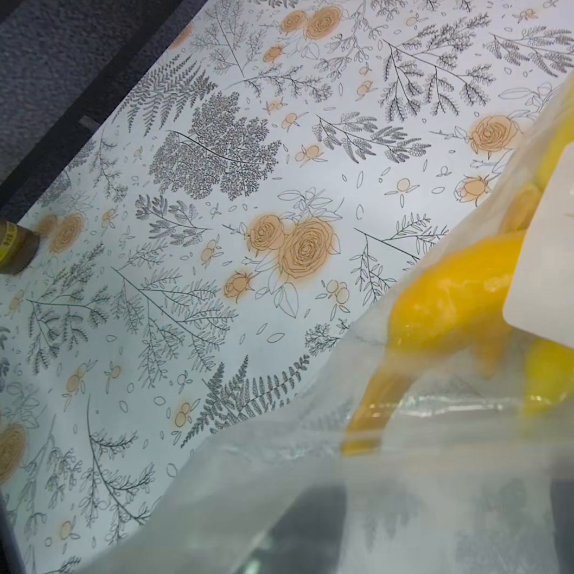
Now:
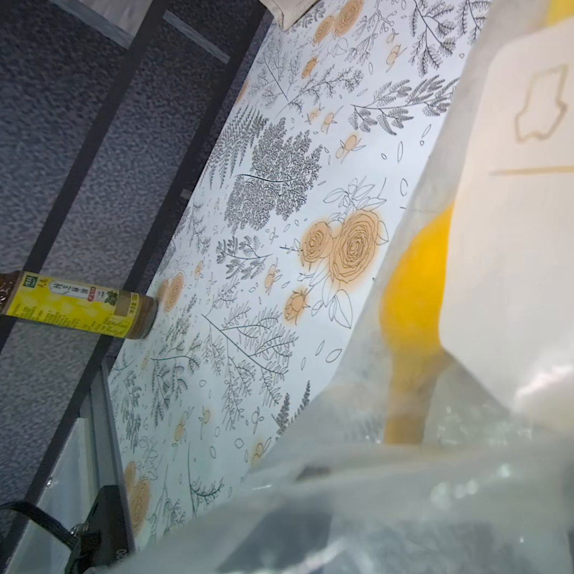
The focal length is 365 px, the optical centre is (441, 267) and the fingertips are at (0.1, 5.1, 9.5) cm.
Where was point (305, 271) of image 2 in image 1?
[251, 256]
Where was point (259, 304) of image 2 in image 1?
[192, 274]
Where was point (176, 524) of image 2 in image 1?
[68, 472]
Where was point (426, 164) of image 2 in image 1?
[383, 200]
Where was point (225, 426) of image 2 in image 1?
[142, 383]
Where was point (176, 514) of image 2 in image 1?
[67, 462]
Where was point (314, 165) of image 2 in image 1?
[271, 157]
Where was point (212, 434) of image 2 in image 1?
[124, 390]
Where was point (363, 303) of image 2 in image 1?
[312, 300]
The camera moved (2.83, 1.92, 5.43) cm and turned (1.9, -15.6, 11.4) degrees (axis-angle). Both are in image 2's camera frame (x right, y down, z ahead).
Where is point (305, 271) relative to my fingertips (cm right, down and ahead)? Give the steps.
Same point in image 1: (251, 256)
Lens distortion: small
Corrected for the turn = (251, 256) rotated by (-1.9, 15.6, -11.4) degrees = (366, 294)
Disparity in x = 366 - 305 = 61 px
Pixels from centre = 366 - 441 = -75 px
Depth = (focal length * move right - pixels from centre * move ahead) / disparity = (365 * 2.83 - (-75) * 5.43) / 61 = (1032.95 - (-407.25)) / 61 = 1440.2 / 61 = 23.6 cm
Right of the camera = (x - centre x) * depth / focal length = (305 - 441) * 23.6 / 365 = -8.8 cm
Down from the camera = (y - centre y) * depth / focal length = (271 - 267) * 23.6 / 365 = 0.3 cm
From the fingertips = (right, down, depth) - fingertips = (-8.8, 0.3, 23.6) - (0.1, 5.1, 9.5) = (-8.9, -4.8, 14.1) cm
Between the fingers? no
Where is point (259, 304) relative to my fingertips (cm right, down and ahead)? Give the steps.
Same point in image 1: (192, 274)
Lens distortion: small
Corrected for the turn = (192, 274) rotated by (-1.9, 15.6, -11.4) degrees = (323, 318)
Disparity in x = 323 - 259 = 64 px
Pixels from centre = 323 - 441 = -118 px
Depth = (focal length * move right - pixels from centre * move ahead) / disparity = (365 * 2.83 - (-118) * 5.43) / 64 = (1032.95 - (-640.74)) / 64 = 1673.69 / 64 = 26.2 cm
Right of the camera ≈ -13.2 cm
Down from the camera ≈ 2.5 cm
From the fingertips = (right, down, depth) - fingertips = (-13.2, 2.5, 26.2) - (0.1, 5.1, 9.5) = (-13.3, -2.6, 16.7) cm
Between the fingers? no
